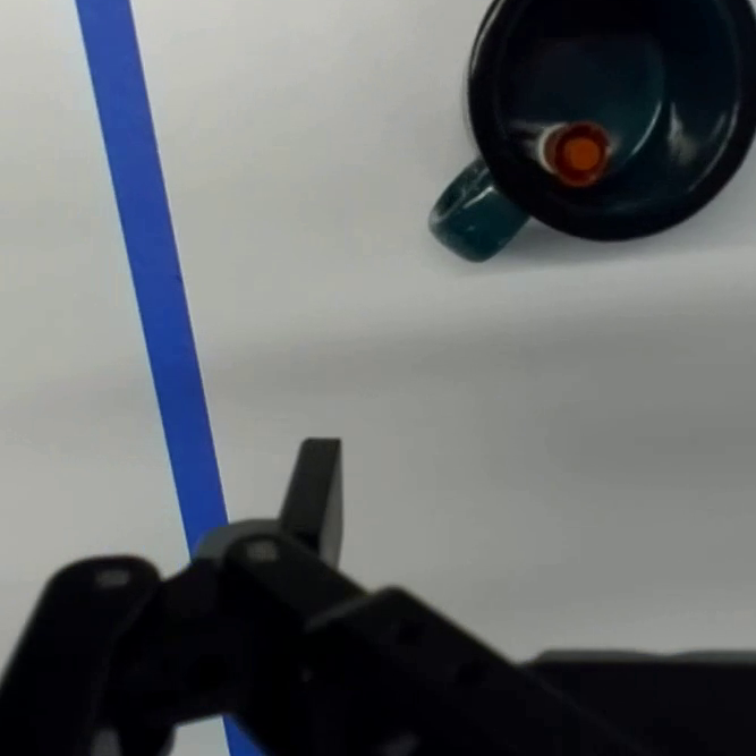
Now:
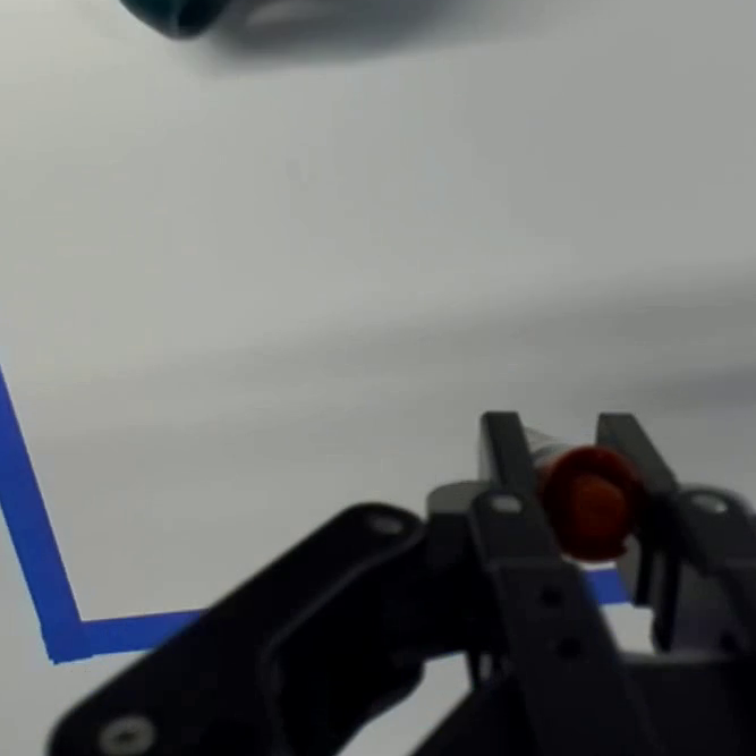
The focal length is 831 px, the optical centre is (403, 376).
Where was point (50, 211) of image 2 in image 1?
[301, 387]
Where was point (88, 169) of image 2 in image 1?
[343, 351]
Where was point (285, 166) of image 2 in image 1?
[527, 352]
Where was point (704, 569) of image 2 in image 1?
on the gripper
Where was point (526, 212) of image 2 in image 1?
[745, 396]
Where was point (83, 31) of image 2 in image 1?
[354, 231]
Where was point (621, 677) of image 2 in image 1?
on the gripper
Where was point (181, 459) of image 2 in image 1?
hidden
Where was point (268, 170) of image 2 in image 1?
[511, 356]
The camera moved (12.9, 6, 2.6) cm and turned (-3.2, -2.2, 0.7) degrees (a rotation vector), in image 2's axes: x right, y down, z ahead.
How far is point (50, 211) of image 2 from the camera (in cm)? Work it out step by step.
Match in image 1: (301, 387)
Lens distortion: small
Without the rotation = (301, 387) rotated by (3.2, 2.2, -0.7) degrees = (333, 342)
Parallax in x = 333 − 50 = 283 px
Pixels from centre = 333 − 403 = -70 px
Depth = (focal length × move right − pixels from centre × move ahead) ÷ parallax = (831 × 12.9 − (-70) × 2.6) ÷ 283 = (10719.9 − (-182)) ÷ 283 = 10901.9 ÷ 283 = 38.5 cm
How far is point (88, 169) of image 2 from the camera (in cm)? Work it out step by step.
Match in image 1: (343, 351)
Lens distortion: small
Without the rotation = (343, 351) rotated by (3.2, 2.2, -0.7) degrees = (374, 305)
Parallax in x = 374 − 88 = 286 px
Pixels from centre = 374 − 403 = -29 px
Depth = (focal length × move right − pixels from centre × move ahead) ÷ parallax = (831 × 12.9 − (-29) × 2.6) ÷ 286 = (10719.9 − (-75.4)) ÷ 286 = 10795.3 ÷ 286 = 37.7 cm
